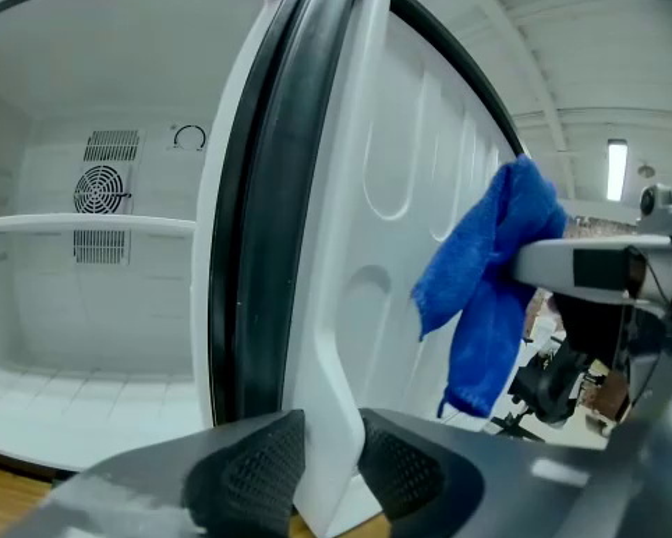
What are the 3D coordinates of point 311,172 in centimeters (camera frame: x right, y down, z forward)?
(-1.0, -4.1, 8.7)

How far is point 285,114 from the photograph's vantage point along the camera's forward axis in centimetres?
7.6

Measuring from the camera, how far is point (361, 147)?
3.58 inches

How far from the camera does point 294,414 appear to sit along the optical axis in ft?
0.292

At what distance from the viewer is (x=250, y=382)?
3.49 inches

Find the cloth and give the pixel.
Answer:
(484, 291)

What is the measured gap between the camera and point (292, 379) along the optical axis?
0.097 meters

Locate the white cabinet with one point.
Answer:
(67, 291)

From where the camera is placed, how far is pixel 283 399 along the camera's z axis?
10.6 cm

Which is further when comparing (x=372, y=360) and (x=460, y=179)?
(x=460, y=179)

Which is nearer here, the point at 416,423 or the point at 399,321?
the point at 416,423

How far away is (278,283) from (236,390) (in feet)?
0.197

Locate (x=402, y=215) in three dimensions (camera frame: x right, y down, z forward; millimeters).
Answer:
(41, -34, 130)

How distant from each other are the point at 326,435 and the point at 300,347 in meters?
0.051

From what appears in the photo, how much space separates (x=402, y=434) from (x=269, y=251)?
0.293 feet

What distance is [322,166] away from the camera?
87 mm

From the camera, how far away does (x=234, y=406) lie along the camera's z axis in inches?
3.84

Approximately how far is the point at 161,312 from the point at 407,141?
369 mm
